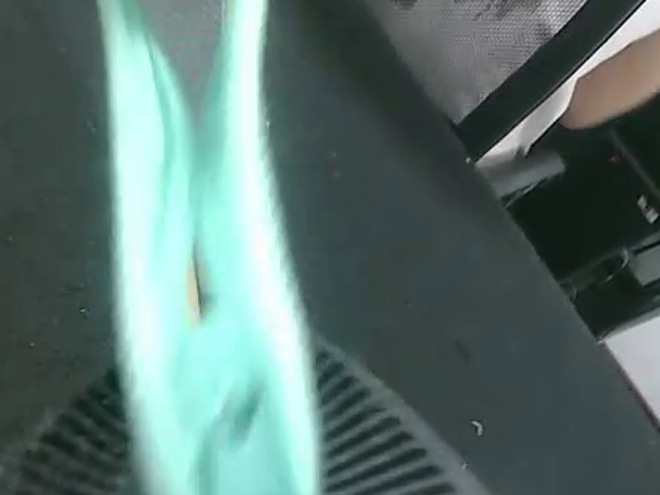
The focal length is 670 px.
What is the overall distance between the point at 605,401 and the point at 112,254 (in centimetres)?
34.9

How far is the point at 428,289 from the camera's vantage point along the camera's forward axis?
1.438 feet

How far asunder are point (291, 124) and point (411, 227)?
106mm

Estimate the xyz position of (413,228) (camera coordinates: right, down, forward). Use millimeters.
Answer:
(56, -13, 463)

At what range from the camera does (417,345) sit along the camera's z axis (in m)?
0.405

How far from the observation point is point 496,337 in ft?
1.480

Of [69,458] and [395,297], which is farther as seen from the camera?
[395,297]

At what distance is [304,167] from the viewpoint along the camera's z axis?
432 millimetres

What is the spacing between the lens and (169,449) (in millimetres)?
101

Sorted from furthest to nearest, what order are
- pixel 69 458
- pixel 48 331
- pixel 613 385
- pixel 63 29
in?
1. pixel 613 385
2. pixel 63 29
3. pixel 48 331
4. pixel 69 458

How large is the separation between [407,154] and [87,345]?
11.70 inches

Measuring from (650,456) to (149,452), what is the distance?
1.507ft

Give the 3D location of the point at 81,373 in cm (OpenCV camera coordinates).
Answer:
(-10.4, 5.3, 27.7)

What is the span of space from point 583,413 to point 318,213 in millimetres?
219

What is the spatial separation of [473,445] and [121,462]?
322 mm

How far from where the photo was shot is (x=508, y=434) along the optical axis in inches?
16.10

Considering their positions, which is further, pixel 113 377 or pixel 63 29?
pixel 63 29

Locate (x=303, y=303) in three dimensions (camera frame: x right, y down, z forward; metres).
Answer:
(-0.015, 0.031, 0.369)

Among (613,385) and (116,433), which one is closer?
(116,433)

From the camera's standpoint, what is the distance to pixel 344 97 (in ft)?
1.641

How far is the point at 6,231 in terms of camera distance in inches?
11.40

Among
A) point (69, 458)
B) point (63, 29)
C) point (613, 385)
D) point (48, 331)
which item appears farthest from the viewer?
point (613, 385)

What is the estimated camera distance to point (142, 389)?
0.349 ft
